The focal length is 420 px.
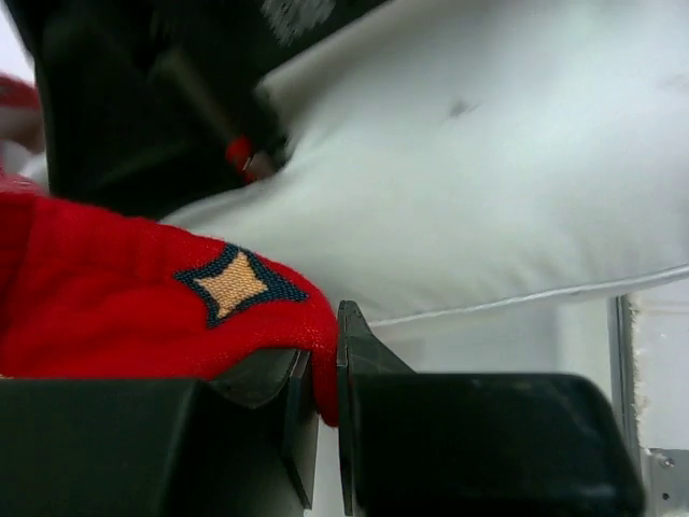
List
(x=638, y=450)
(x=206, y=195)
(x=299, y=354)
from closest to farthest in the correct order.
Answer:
(x=299, y=354), (x=206, y=195), (x=638, y=450)

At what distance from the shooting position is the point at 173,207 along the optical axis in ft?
0.544

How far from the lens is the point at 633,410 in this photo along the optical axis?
391 millimetres

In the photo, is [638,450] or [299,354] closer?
[299,354]

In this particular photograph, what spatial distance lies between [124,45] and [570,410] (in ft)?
0.440

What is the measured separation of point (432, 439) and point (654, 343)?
47.0 centimetres

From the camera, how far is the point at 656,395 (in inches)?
15.45

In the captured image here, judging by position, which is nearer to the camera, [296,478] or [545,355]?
[296,478]

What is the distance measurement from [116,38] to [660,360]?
48.4cm

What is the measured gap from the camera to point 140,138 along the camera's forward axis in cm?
13.5

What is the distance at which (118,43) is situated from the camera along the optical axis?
0.114 metres

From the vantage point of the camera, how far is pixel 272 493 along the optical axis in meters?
0.071

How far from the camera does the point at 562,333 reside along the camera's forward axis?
1.322ft

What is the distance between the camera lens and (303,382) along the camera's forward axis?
93 mm

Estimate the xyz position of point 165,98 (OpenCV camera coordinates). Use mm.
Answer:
(-54, -49, 124)

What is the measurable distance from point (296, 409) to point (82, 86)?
0.366ft

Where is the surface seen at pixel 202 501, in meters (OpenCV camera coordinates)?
(-0.015, 0.025, 0.043)

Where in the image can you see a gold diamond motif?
(231, 282)
